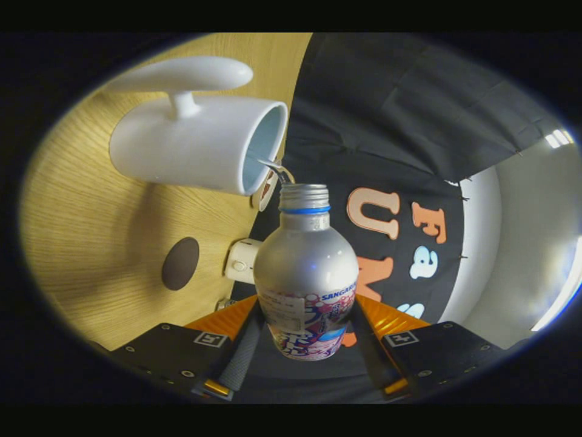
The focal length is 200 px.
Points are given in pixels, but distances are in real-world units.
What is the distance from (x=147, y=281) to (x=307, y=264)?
20.0 cm

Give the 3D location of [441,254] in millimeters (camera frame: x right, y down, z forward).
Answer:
(834, 218, 859)

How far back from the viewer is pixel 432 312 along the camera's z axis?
2.646ft

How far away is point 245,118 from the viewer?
0.080 meters

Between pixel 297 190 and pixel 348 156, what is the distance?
90.4 cm

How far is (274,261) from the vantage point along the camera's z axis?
100 millimetres

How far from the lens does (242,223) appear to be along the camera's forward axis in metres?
0.573

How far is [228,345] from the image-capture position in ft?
0.230

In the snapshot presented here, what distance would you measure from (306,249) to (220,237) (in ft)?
1.195

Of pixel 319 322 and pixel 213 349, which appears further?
pixel 319 322

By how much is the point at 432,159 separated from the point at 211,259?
1151 millimetres

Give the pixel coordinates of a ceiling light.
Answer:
[570,279]

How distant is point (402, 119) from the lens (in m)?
0.671

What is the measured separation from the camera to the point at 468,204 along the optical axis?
1.165 meters

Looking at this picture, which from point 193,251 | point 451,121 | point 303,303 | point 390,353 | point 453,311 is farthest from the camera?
point 453,311

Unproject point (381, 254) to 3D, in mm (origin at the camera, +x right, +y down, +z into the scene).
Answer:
(416, 188, 831)

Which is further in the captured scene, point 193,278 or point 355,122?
point 355,122

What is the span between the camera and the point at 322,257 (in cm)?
9.7
